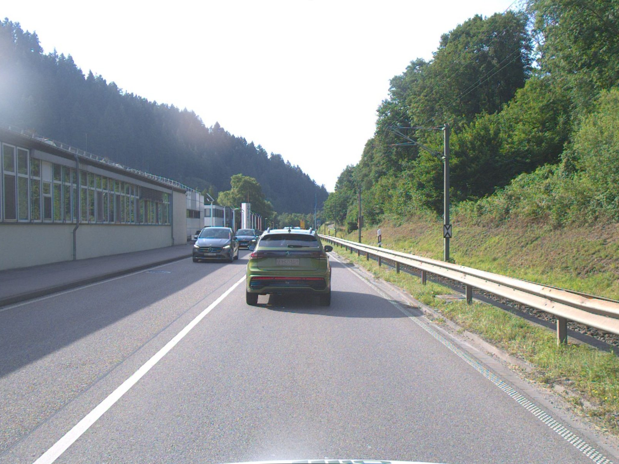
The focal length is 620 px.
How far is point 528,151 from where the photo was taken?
59841 millimetres

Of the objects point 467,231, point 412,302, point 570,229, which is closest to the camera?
point 412,302

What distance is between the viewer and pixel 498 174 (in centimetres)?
5907

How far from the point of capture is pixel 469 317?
10147 mm

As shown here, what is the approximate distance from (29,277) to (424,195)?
49.0 meters

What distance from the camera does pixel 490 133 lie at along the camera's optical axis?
194ft

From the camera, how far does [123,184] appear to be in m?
33.0

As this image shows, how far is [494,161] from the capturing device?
59664mm

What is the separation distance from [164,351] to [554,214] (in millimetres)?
31030

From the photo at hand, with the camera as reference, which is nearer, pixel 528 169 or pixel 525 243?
pixel 525 243

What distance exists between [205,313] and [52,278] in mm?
7696

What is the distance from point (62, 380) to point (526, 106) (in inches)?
2228

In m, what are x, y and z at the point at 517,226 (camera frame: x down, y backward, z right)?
(-0.35, -40.19, 13.37)

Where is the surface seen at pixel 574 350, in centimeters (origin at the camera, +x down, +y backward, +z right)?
(127, -703, 297)

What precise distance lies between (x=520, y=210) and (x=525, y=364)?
34731mm

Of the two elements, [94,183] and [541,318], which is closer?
[541,318]

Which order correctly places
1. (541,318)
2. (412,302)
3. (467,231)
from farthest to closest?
(467,231)
(412,302)
(541,318)

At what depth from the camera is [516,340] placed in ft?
26.0

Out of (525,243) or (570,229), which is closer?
(570,229)

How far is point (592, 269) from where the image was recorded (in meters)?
23.4

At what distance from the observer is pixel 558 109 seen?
6221cm

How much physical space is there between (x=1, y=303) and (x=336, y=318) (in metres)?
6.35

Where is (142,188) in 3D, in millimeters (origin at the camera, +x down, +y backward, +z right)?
(-2411, -36171, -9702)
